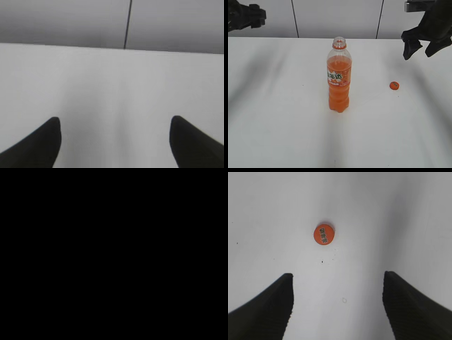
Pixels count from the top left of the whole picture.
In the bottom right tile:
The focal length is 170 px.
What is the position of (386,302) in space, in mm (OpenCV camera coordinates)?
(30, 35, 115)

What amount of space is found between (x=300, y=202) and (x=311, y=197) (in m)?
0.02

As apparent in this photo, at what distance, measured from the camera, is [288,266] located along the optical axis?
26.4 cm

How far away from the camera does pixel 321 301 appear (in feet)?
0.91

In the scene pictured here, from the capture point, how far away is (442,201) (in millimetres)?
235

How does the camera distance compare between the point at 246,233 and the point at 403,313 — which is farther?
the point at 246,233

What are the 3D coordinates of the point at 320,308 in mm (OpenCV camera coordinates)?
(-32, 96, 279)

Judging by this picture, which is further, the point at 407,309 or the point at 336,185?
the point at 336,185

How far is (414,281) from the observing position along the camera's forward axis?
26.4cm

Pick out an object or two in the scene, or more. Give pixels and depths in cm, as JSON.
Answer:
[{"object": "cap", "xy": [324, 234], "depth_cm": 23.9}]

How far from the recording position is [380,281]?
26.5cm

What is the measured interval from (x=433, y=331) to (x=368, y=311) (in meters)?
0.23

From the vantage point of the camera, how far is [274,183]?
23.7 centimetres

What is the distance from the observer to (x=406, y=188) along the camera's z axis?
0.764 ft

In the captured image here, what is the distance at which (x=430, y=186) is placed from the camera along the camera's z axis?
0.23 metres

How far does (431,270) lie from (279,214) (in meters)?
0.24

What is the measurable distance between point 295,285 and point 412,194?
8.50 inches

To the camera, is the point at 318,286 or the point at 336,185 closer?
the point at 336,185
